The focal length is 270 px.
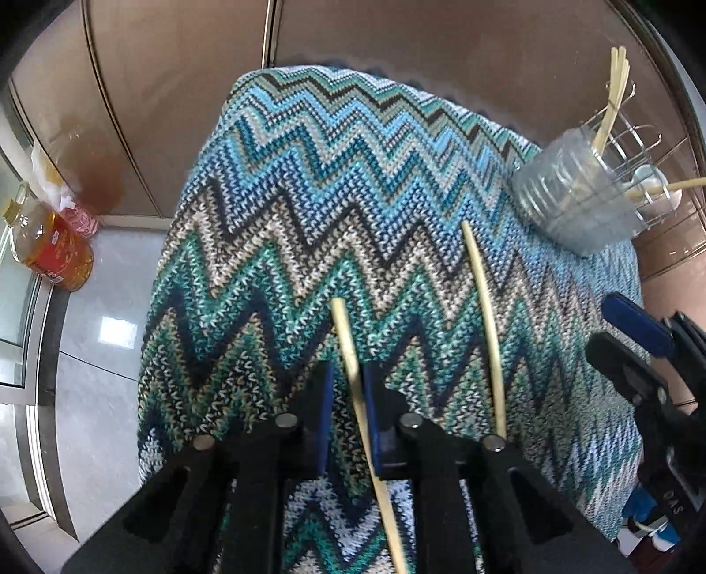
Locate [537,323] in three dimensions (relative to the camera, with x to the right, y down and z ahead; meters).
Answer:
(0.137, 0.019, 0.163)

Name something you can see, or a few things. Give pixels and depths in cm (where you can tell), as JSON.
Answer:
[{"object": "chopstick", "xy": [353, 353], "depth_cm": 12.6}, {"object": "zigzag cloth", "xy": [309, 186], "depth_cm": 14.6}, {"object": "brown cabinet doors", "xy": [185, 88]}]

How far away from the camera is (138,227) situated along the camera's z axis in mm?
526

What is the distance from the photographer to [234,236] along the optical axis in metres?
0.12

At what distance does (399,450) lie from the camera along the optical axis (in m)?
0.07

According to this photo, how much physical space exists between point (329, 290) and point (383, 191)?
0.07 metres

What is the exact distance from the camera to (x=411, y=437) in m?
0.07

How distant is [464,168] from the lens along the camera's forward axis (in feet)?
0.62

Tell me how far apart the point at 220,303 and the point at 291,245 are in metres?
0.05

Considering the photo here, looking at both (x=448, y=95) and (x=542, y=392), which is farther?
(x=448, y=95)

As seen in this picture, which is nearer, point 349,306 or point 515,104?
point 349,306

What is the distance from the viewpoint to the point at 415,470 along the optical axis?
2.44 inches

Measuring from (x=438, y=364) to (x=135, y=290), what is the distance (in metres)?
0.68

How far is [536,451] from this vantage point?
5.27 inches

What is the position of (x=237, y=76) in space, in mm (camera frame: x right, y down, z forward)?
(-128, -252, 212)

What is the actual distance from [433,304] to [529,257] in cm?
10.7

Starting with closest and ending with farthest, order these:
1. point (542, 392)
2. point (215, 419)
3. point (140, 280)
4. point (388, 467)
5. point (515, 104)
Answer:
1. point (388, 467)
2. point (215, 419)
3. point (542, 392)
4. point (515, 104)
5. point (140, 280)

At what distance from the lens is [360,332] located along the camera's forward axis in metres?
0.13
